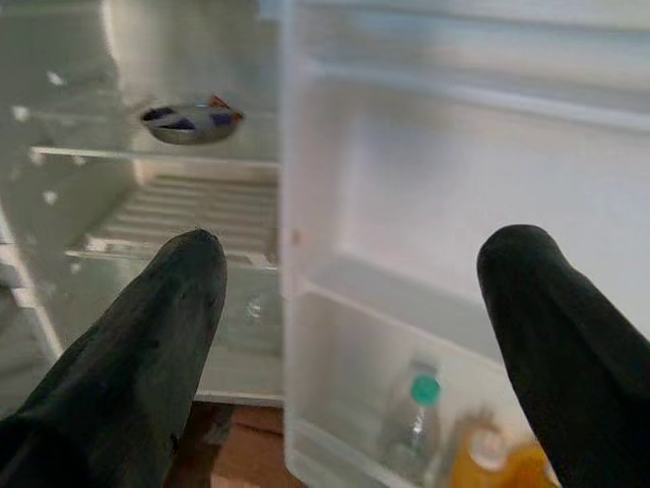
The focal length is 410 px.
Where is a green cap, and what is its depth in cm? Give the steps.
Location: (425, 388)
Edge pixels: (422, 405), (428, 375)
Size in pixels = √((428 - 422)² + (405 - 375)²) = 31 px
Actual size ≈ 3.1 cm
Depth = focal length × actual size / size in pixels = 410 × 3.1 / 31 = 41.0 cm
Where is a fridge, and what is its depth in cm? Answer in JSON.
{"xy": [411, 127], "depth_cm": 33.0}
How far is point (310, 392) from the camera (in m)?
0.506
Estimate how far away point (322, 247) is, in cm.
40.1
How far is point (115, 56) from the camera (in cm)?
72.6
